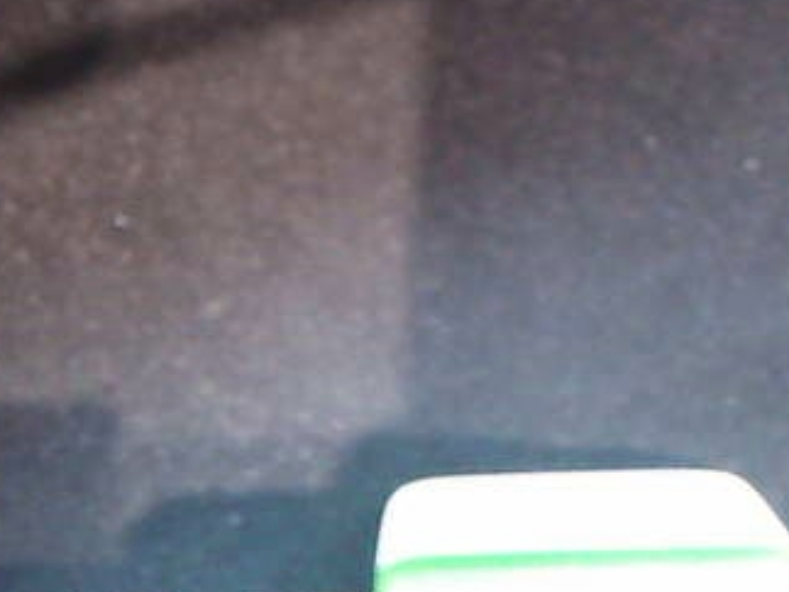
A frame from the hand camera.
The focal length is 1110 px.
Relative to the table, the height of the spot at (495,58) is 0.000 m.
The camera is 0.098 m above the table.
